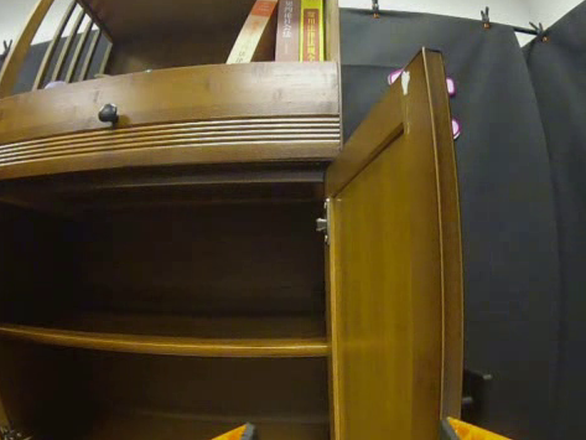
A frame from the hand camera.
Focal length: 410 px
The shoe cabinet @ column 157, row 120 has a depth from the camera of 18 inches.
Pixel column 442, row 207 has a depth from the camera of 6 inches.
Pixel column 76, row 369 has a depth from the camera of 31 inches.
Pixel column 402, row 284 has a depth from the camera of 8 inches.
